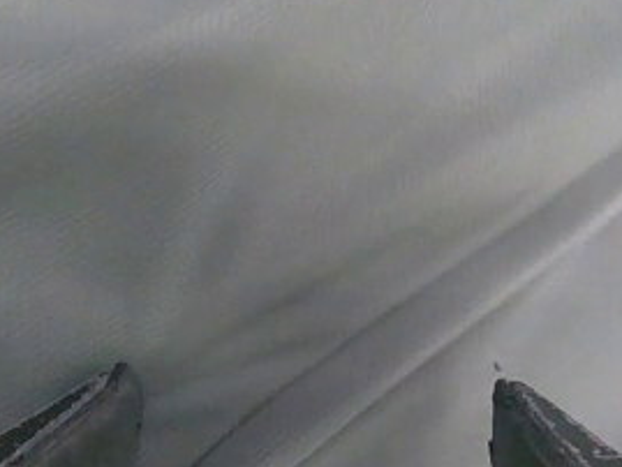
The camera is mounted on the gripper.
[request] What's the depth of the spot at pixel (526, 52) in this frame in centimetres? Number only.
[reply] 17.9
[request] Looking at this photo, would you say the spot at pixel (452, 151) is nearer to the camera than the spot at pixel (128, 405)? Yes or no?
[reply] no
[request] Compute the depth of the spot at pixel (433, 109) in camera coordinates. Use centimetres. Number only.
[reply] 17.2
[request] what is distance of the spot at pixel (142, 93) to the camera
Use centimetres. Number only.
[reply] 14.8
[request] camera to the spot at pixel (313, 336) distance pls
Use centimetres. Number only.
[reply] 17.2
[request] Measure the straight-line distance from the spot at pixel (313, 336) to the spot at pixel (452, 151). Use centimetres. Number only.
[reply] 4.4
